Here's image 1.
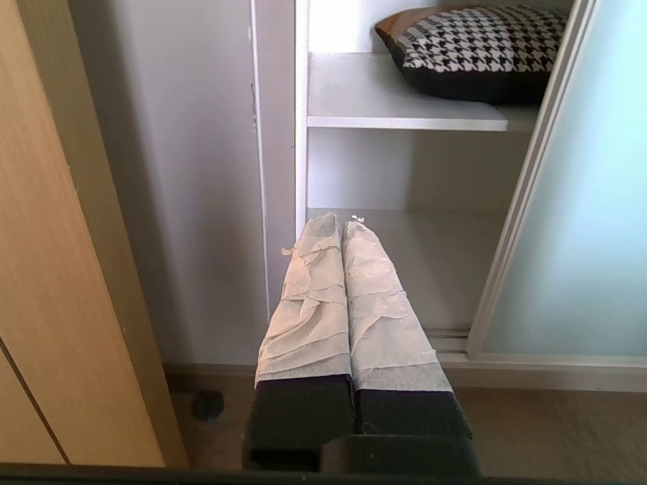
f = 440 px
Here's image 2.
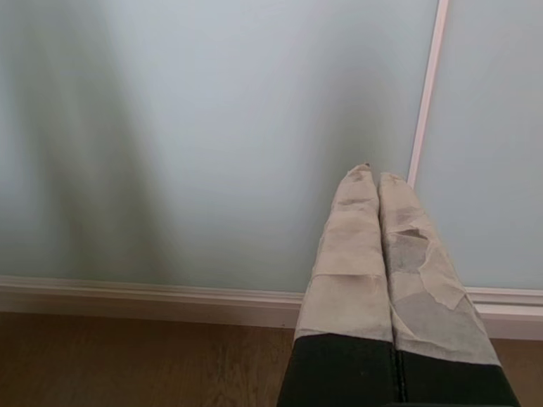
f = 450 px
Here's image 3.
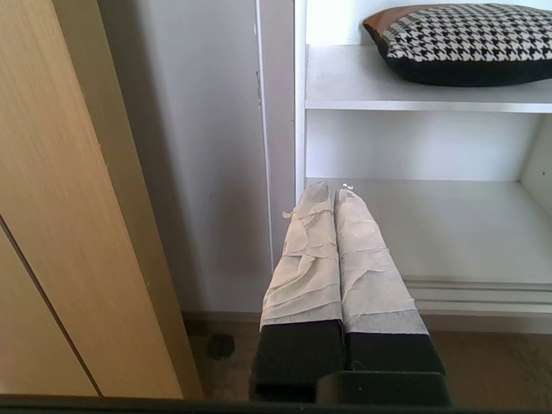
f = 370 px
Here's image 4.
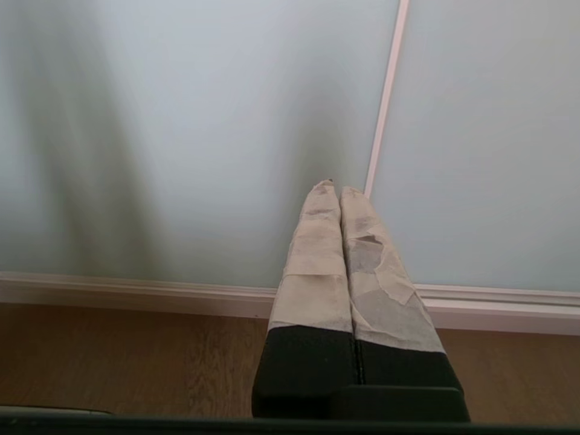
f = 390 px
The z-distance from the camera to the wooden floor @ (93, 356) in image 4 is 82.0 centimeters.
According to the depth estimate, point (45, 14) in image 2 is 63.3 centimeters from the camera.
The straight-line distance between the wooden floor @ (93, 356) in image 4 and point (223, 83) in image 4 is 62.3 centimeters.
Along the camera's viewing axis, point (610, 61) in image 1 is 58.8 centimeters out.
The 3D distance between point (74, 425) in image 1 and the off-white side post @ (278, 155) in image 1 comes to 42.2 centimeters.
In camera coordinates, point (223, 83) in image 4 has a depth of 60.9 centimeters.
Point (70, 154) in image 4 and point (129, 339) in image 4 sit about 40.9 centimeters from each other.
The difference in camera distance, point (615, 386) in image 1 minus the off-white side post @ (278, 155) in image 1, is 31.2 centimeters.
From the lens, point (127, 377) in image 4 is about 78.7 centimeters away.
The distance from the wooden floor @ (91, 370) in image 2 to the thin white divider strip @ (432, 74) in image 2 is 76.5 centimeters.
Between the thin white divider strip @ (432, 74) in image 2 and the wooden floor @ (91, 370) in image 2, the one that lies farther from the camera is the wooden floor.
